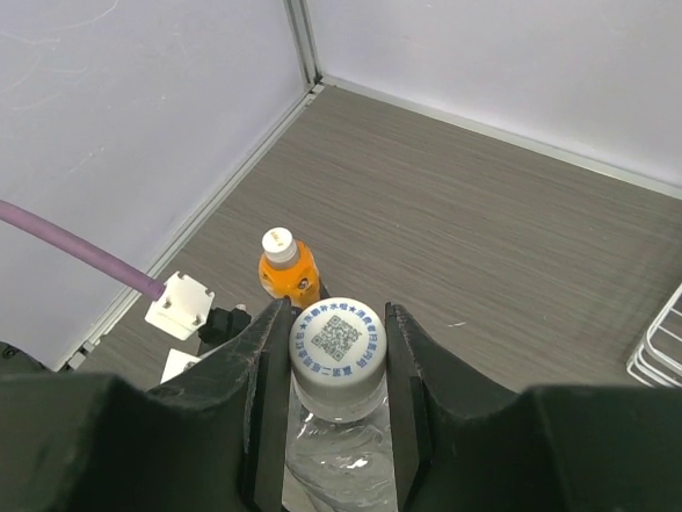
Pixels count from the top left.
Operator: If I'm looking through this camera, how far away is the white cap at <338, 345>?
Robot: Around 12.7 cm.
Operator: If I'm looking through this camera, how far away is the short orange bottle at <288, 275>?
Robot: Around 44.7 cm.
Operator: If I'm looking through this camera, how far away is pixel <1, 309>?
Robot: Around 59.3 cm.
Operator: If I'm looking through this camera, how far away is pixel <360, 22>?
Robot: Around 76.7 cm.
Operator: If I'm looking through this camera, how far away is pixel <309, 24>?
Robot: Around 82.8 cm.
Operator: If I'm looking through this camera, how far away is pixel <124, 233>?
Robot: Around 70.8 cm.
